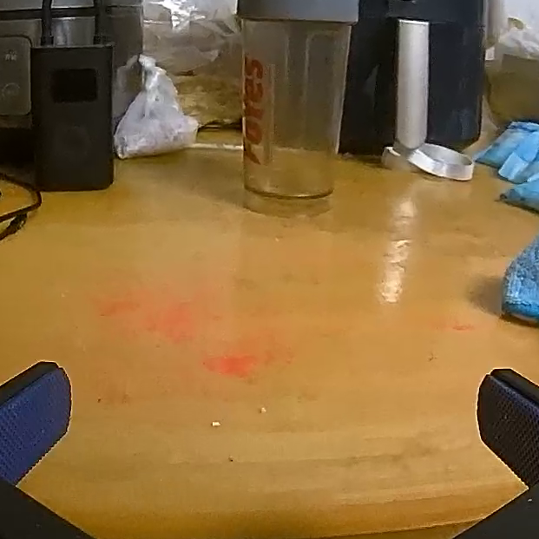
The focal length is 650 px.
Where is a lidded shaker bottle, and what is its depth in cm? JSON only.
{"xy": [293, 85], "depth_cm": 48.2}
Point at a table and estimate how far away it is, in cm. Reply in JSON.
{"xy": [322, 463], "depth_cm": 23.8}
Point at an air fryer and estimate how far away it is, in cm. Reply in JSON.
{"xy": [388, 16], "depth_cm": 66.6}
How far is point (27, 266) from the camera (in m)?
0.396
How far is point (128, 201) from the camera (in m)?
0.529
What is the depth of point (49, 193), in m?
0.545
